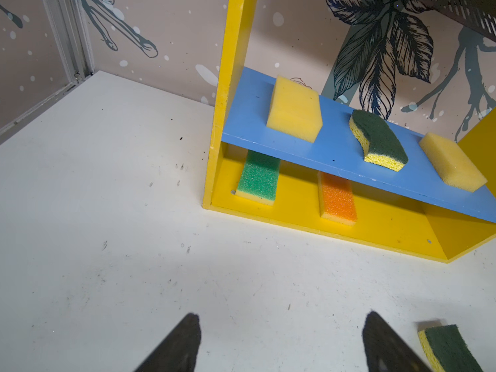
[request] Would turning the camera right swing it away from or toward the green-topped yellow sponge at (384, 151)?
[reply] Toward.
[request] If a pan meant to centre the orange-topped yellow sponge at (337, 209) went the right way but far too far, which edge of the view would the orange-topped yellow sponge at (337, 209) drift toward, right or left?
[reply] Left.
